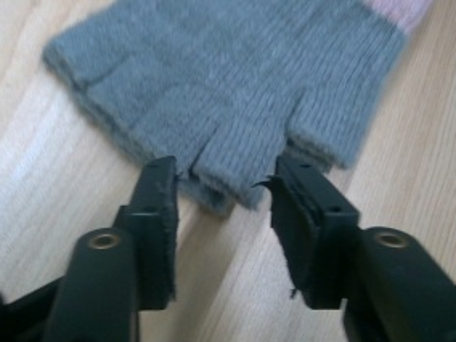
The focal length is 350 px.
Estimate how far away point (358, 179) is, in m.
0.145
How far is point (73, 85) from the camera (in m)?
0.133
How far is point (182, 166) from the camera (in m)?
0.113
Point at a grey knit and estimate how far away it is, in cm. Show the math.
Location: (220, 84)
Endpoints: (82, 106), (373, 106)
Span in pixels = 373 - 82 = 291 px
Actual span ≈ 11.6 cm
Distance = focal length · actual span / span in pixels = 350 · 11.6 / 291 = 14.0 cm
